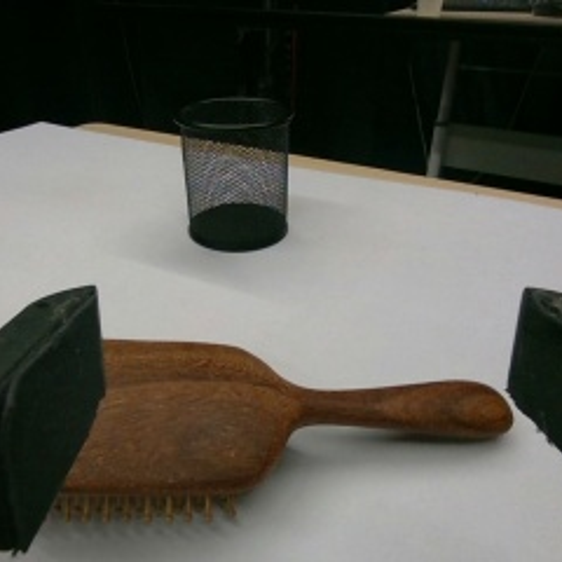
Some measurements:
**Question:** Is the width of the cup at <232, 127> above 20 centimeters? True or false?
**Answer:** false

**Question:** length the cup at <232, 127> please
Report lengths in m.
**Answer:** ~0.127 meters

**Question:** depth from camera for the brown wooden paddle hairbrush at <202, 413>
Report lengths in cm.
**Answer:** ~19.8 centimeters

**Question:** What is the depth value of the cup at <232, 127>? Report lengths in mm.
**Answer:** ~344 millimeters

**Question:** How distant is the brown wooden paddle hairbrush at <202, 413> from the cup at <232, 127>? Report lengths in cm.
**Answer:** ~21.2 centimeters

